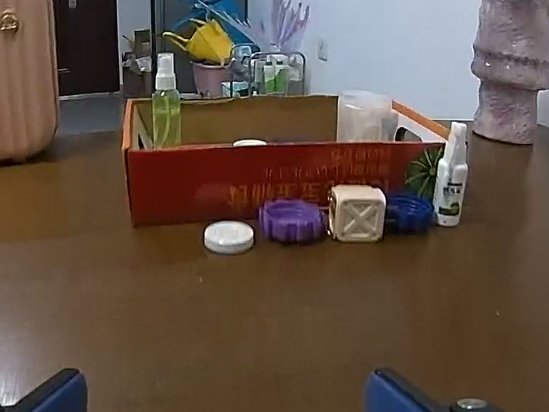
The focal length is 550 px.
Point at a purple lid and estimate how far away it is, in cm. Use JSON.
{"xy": [290, 223], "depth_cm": 44.0}
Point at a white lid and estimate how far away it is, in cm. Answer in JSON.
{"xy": [228, 237], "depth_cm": 44.2}
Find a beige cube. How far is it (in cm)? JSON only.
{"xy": [356, 212], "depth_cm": 44.3}
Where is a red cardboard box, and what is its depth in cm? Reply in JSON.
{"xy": [276, 186], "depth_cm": 48.2}
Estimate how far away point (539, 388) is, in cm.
28.1
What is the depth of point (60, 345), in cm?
32.6
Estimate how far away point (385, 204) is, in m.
0.442
